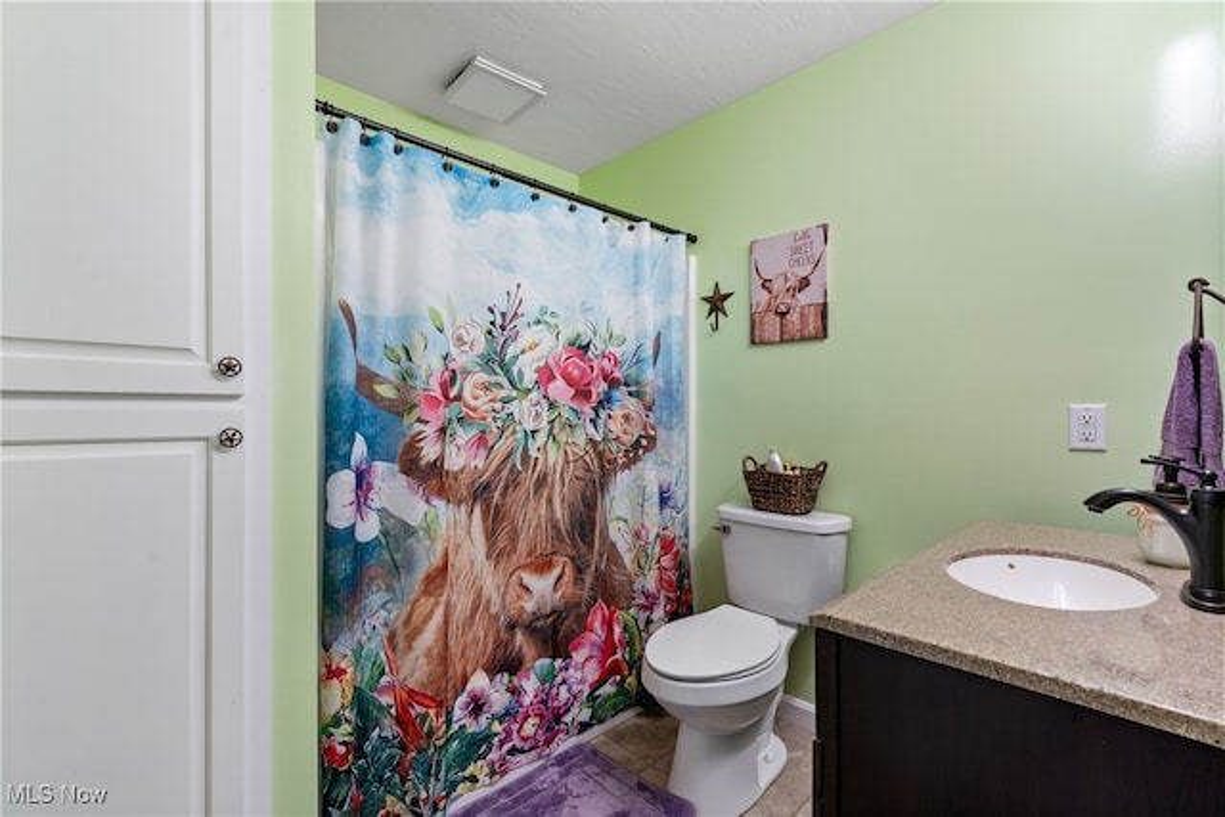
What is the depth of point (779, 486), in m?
1.694
